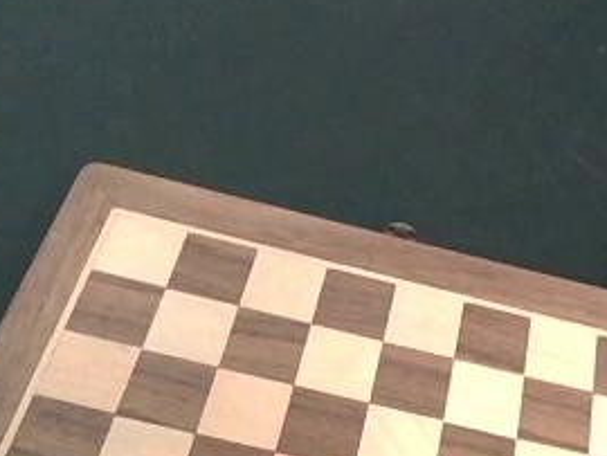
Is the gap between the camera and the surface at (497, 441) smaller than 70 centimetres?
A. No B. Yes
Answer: B.
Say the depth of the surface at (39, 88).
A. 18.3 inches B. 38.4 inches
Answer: A.
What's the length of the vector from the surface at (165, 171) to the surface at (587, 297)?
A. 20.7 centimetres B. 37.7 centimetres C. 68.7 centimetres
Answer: A.
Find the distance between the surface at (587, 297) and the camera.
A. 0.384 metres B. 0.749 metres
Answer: A.
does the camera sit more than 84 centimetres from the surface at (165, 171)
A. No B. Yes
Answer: A.
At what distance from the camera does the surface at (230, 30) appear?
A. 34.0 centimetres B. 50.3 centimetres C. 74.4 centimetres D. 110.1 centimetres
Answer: B.
